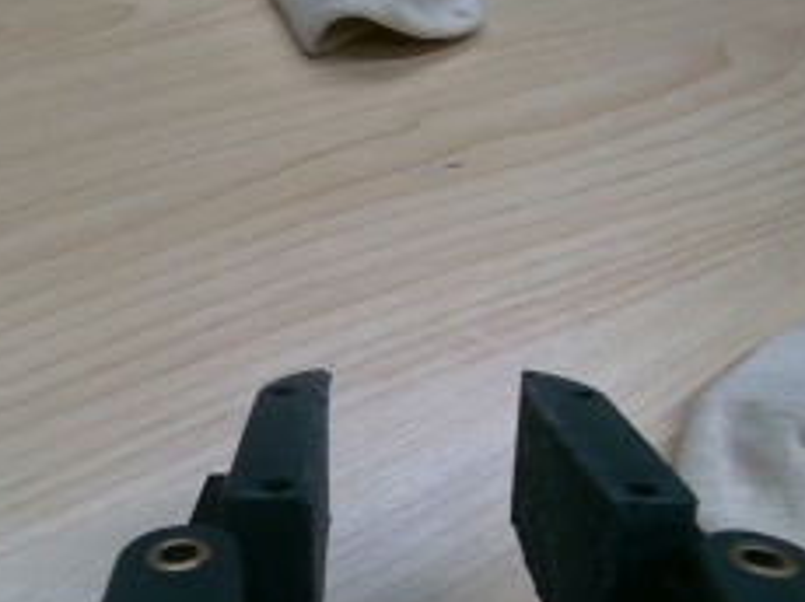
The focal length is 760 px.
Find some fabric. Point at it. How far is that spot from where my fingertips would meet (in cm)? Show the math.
Where the fingertips would meet: pixel (415, 443), depth ≈ 11.4 cm
Fabric: pixel (320, 22), depth ≈ 22.8 cm
Forward = object depth − fingertip depth = 22.8 − 11.4 = 11.4 cm
Right of the fingertips ≈ -1.9 cm
Down from the fingertips ≈ -11.9 cm
Distance = √(forward² + right² + down²) = √(11.4² + (-1.9)² + (-11.9)²) = 16.6 cm
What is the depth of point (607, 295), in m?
0.183
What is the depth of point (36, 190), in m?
0.185
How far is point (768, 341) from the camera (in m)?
0.179
